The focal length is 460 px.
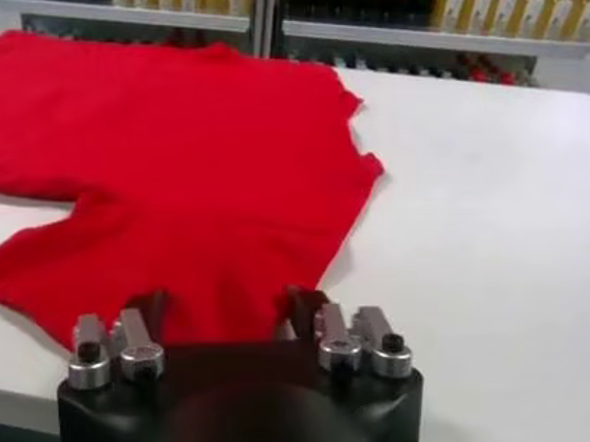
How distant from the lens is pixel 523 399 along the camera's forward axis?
19.9 centimetres

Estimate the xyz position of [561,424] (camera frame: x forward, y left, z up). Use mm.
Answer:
(191, -103, -80)

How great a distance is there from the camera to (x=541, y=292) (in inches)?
10.03

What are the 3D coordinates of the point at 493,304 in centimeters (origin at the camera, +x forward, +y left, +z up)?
(24.4, -9.9, -4.2)

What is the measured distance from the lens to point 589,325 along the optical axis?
9.35 inches

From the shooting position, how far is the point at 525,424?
0.621ft

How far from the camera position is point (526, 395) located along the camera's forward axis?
0.656 feet

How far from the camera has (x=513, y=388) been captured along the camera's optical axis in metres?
0.203

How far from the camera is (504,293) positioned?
0.252 m

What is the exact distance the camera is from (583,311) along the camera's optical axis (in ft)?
0.803
